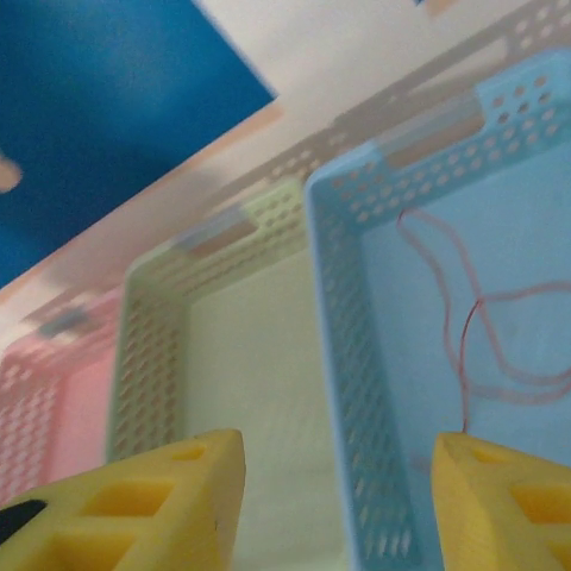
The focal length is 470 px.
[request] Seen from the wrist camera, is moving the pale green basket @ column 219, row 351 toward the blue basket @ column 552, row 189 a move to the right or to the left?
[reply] right
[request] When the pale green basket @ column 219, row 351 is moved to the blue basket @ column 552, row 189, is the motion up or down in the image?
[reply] up
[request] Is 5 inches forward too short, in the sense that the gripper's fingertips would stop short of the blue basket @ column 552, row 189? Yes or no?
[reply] yes
